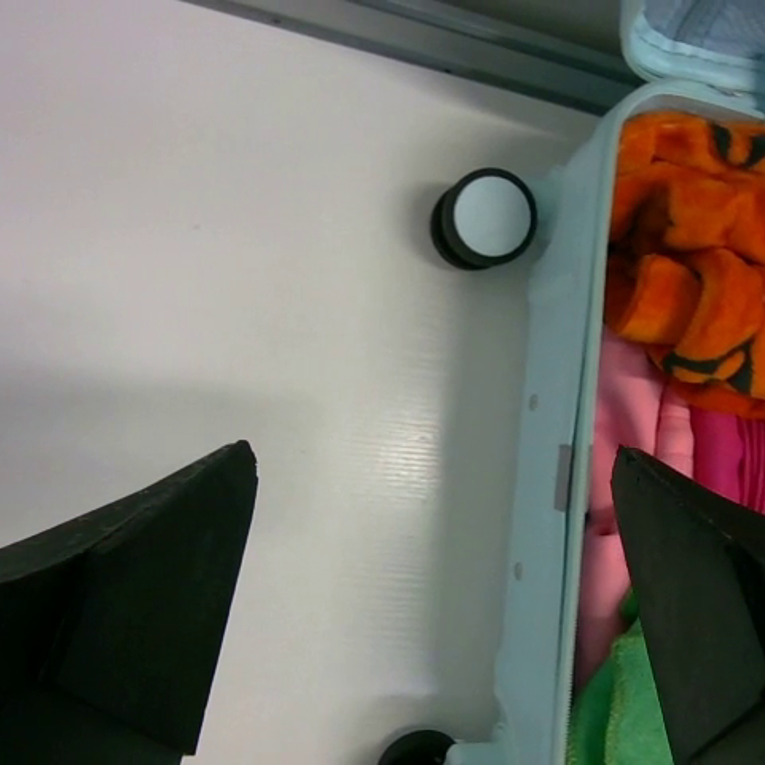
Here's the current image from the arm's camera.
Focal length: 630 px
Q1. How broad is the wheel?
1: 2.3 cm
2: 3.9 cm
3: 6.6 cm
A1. 3

